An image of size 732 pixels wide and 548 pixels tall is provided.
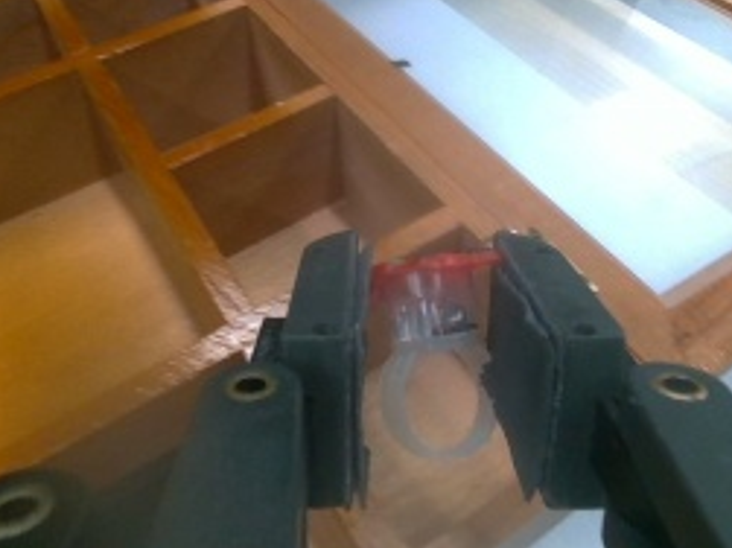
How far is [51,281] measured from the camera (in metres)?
0.216

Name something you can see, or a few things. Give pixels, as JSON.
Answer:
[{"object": "small clear plastic ring", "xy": [430, 403]}]

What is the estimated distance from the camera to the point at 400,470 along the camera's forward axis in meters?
0.172

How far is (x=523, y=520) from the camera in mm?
118

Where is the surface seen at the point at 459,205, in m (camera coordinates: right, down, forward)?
(0.024, -0.018, 0.164)

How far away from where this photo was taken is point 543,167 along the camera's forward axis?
237mm

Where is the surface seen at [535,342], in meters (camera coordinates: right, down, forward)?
(0.021, 0.008, 0.078)

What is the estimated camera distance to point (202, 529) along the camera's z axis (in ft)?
0.167

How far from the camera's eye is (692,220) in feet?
0.715

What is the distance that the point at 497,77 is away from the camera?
0.270m

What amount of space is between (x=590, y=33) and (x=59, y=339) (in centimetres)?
24.8

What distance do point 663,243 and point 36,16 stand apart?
252 millimetres

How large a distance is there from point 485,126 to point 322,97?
0.087 m

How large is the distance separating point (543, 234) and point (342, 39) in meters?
0.104

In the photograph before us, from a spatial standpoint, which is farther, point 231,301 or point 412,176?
point 412,176

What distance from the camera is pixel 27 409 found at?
0.189 metres

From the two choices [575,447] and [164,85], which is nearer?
[575,447]
